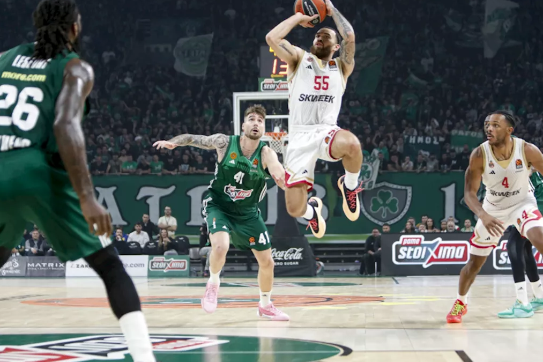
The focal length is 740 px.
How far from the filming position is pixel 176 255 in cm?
1832

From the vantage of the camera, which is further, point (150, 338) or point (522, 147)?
point (522, 147)

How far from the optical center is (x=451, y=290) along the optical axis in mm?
12274

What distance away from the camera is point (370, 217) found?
20525 mm

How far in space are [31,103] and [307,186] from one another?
4.27m

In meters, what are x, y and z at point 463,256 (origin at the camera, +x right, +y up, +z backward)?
(4.50, -1.75, -17.32)

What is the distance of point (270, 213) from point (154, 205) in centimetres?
328

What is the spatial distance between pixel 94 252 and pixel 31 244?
54.5 feet

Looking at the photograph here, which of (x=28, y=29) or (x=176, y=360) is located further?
(x=28, y=29)

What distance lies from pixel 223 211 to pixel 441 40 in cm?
2106

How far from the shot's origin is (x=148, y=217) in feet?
62.0

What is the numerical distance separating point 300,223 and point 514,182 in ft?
43.5

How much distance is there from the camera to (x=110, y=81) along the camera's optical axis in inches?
1057

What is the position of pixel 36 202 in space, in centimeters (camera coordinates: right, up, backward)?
(-117, -11, -369)

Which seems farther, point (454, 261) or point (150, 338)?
point (454, 261)

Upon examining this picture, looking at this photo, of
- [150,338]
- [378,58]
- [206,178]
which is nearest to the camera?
[150,338]

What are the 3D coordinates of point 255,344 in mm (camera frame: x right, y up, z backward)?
(-118, -1237, -5625)

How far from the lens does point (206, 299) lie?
7943 mm

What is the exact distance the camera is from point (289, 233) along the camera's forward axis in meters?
17.6

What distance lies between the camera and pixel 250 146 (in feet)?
26.3

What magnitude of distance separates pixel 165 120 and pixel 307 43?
602 cm

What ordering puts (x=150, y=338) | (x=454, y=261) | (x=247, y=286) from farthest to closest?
(x=454, y=261), (x=247, y=286), (x=150, y=338)

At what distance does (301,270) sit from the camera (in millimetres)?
17470
